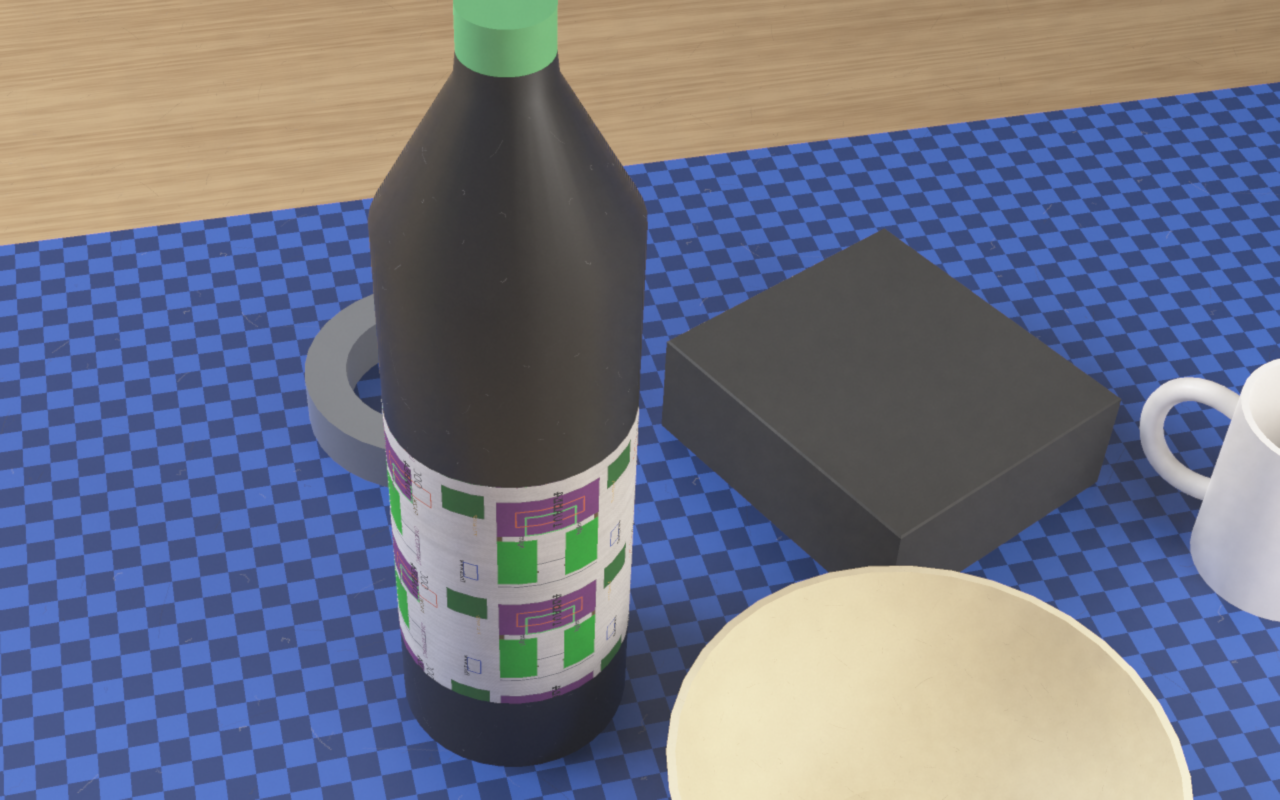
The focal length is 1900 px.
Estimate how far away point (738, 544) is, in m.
0.813
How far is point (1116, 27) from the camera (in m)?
2.293
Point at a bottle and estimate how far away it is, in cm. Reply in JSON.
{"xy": [510, 396], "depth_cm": 59.0}
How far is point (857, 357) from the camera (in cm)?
82.3
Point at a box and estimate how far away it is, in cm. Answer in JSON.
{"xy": [886, 412], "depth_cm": 79.9}
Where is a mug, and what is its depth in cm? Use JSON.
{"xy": [1234, 489], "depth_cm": 77.1}
